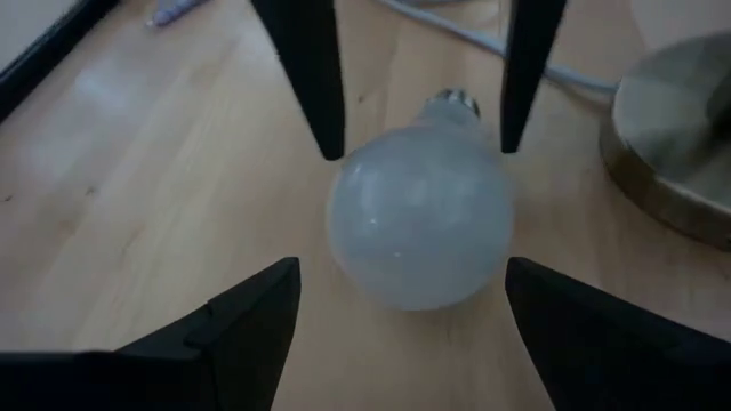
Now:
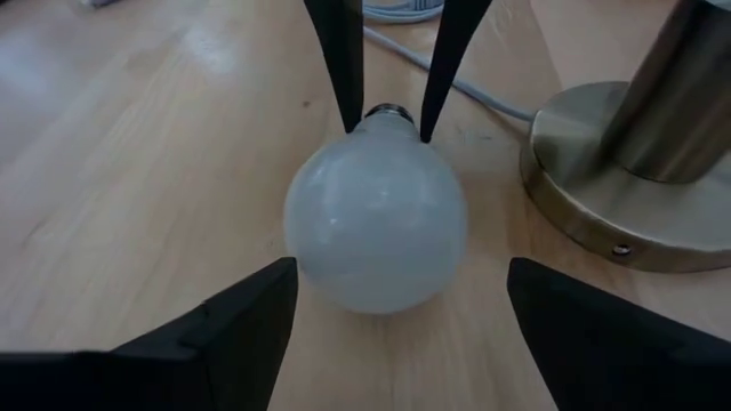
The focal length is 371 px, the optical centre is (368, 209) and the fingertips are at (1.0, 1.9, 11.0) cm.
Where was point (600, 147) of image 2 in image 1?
[705, 116]
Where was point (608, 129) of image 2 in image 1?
[712, 94]
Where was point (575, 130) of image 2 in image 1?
[667, 98]
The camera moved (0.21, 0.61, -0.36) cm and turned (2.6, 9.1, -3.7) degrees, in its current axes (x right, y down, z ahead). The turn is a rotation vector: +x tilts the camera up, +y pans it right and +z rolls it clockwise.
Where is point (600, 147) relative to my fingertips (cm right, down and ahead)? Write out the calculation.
Match in image 1: (705, 116)
Lens distortion: small, but the point shifts too little to triangulate reliably
Depth ≈ 15.3 cm
Right of the camera = (x - centre x) * depth / focal length = (600 - 368) * 15.3 / 371 = 9.6 cm
Down from the camera = (y - centre y) * depth / focal length = (147 - 209) * 15.3 / 371 = -2.6 cm
Offset = (right, down, depth) - fingertips = (9.6, -2.6, 15.3) - (1.0, 1.9, 11.0) = (8.6, -4.5, 4.3) cm
Would closing now pinch that exact spot? no
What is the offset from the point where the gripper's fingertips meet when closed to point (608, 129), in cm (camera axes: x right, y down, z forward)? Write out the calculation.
Match in image 1: (712, 94)
Lens distortion: small
Corrected for the turn = (712, 94) rotated by (-2.6, -9.1, 3.7) degrees = (618, 142)
Disparity in y = 142 - 129 = 13 px
Pixels from centre = 142 - 209 = -67 px
Depth = (focal length * move down - pixels from centre * move ahead) / disparity = (371 * 0.61 - (-67) * (-0.36)) / 13 = (226.31 - 24.12) / 13 = 202.19 / 13 = 15.6 cm
Right of the camera = (x - centre x) * depth / focal length = (608 - 368) * 15.6 / 371 = 10.1 cm
Down from the camera = (y - centre y) * depth / focal length = (129 - 209) * 15.6 / 371 = -3.4 cm
Offset = (right, down, depth) - fingertips = (10.1, -3.4, 15.6) - (1.0, 1.9, 11.0) = (9.1, -5.3, 4.6) cm
Would closing now pinch that exact spot? no
